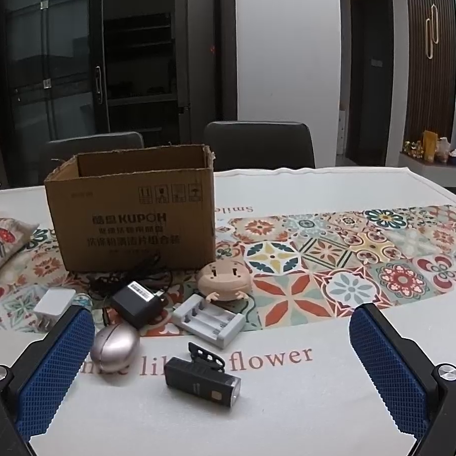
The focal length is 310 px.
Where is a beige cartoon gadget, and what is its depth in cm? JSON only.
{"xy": [224, 277], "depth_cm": 37.1}
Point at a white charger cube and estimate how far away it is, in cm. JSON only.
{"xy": [54, 303], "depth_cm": 33.9}
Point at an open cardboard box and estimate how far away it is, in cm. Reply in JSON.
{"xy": [133, 214], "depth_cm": 39.0}
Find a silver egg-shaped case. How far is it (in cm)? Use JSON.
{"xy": [114, 348], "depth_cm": 27.6}
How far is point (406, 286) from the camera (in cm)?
38.4
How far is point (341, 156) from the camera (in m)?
3.692
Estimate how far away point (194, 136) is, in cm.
185.4
